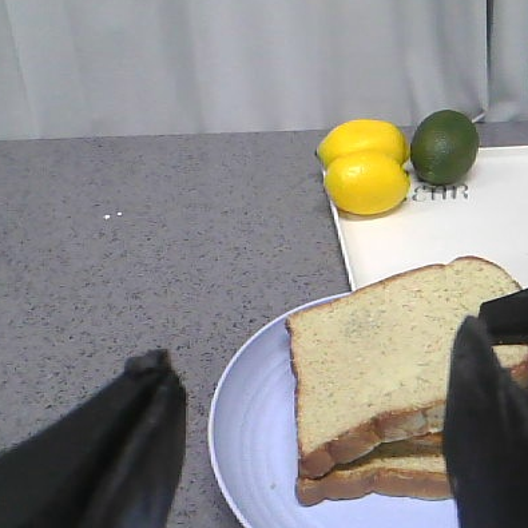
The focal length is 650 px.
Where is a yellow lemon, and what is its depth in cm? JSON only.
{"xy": [368, 182], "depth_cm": 57.7}
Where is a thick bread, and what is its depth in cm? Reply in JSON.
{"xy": [373, 348], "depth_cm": 37.2}
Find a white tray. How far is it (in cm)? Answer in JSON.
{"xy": [521, 211], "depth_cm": 61.7}
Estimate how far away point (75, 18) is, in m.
0.671
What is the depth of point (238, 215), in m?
0.615
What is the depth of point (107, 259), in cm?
55.1
